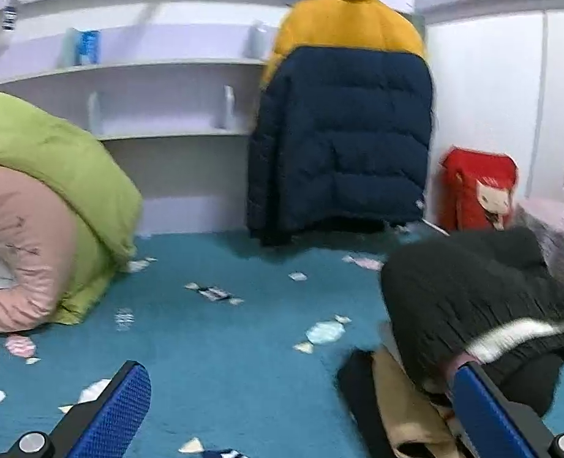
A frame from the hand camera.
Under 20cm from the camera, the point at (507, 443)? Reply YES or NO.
YES
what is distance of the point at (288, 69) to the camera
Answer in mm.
945
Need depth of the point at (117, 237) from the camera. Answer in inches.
34.1
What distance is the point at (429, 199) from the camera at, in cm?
153.5
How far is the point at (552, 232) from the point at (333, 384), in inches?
28.6
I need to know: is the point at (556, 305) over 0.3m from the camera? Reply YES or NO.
YES
